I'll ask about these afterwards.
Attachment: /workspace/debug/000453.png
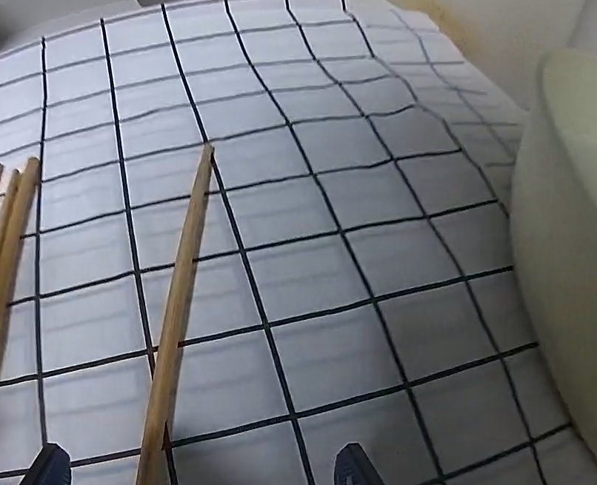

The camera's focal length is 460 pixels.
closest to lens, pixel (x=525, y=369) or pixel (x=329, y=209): pixel (x=525, y=369)
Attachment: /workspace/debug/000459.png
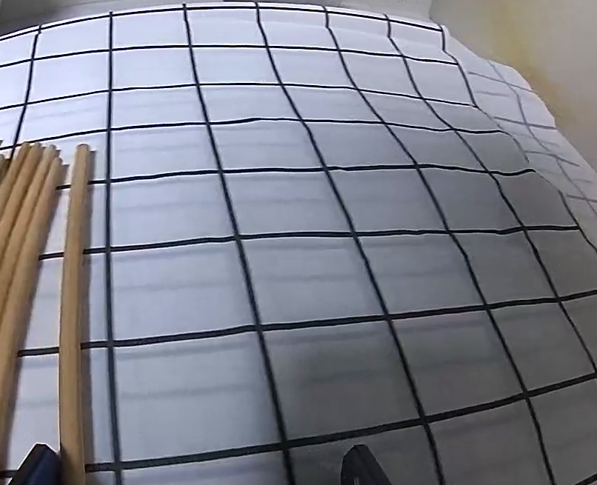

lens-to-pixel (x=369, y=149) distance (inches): 9
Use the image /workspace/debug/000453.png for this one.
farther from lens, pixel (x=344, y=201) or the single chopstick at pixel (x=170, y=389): pixel (x=344, y=201)
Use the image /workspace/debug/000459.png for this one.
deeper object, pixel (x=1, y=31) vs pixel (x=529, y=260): pixel (x=1, y=31)
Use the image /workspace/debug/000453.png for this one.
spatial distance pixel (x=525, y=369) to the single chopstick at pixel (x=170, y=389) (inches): 6
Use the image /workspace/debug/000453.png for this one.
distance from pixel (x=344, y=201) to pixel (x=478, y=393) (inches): 4
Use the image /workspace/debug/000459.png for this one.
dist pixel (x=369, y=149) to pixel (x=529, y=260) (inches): 4
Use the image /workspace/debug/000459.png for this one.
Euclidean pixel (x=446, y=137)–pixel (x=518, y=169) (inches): 2
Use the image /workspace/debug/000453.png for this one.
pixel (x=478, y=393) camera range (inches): 7
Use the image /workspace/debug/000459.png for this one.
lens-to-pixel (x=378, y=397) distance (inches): 5
